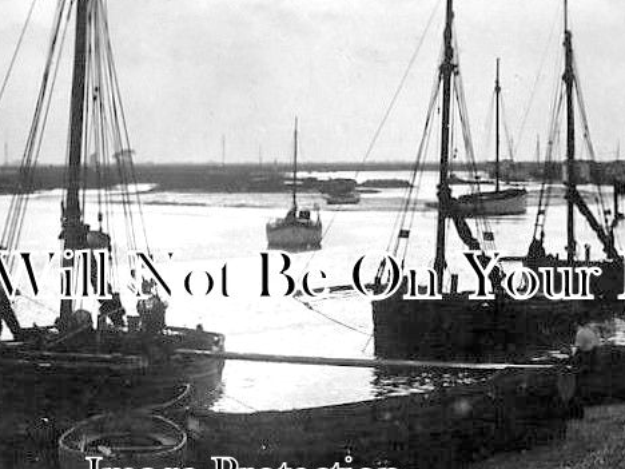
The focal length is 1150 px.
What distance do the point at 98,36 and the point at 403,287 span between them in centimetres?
1153

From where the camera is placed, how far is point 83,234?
73.0 ft

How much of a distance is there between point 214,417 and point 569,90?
66.1 feet

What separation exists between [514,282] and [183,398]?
16014 mm

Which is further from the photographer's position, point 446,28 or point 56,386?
point 446,28

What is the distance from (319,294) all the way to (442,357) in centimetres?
1390

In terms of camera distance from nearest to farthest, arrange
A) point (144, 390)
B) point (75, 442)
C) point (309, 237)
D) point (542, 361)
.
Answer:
1. point (75, 442)
2. point (144, 390)
3. point (542, 361)
4. point (309, 237)

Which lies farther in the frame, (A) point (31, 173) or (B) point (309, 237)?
(B) point (309, 237)

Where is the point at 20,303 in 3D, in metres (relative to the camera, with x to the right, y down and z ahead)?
(-11.14, 2.65, 43.28)

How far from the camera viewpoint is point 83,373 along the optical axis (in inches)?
811

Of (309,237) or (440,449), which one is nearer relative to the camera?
(440,449)

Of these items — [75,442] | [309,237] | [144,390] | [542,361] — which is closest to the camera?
[75,442]

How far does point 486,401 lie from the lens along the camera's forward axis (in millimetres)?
18938

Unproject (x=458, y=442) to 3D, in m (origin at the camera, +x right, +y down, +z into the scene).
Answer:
(2.36, 3.37, 18.64)

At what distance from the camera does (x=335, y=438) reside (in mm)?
17848

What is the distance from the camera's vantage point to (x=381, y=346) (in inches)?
1166

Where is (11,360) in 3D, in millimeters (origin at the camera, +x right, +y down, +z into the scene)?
(-5499, 2292, 20655)

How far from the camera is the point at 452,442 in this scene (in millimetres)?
18567

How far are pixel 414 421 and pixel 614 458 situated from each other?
15.8 feet

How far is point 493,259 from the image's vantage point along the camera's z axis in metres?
25.5

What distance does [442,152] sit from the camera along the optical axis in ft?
94.8

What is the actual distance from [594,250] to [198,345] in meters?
41.3

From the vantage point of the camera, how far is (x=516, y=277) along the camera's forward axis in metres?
35.6
